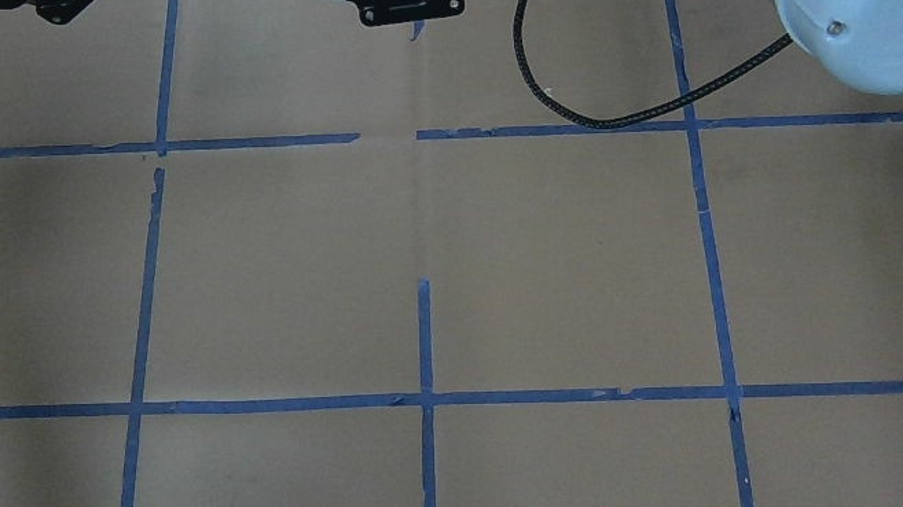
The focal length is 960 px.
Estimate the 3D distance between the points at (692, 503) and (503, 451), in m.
0.149
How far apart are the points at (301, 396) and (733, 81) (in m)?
0.484
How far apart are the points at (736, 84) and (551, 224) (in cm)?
22.4
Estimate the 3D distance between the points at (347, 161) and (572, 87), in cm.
22.2
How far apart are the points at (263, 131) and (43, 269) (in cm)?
23.0
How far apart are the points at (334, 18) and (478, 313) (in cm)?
32.7
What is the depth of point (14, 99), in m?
0.923
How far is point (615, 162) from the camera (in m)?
0.863
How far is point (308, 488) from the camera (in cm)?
76.2
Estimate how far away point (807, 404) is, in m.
0.766
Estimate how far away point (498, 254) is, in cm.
83.1
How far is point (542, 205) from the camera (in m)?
0.847
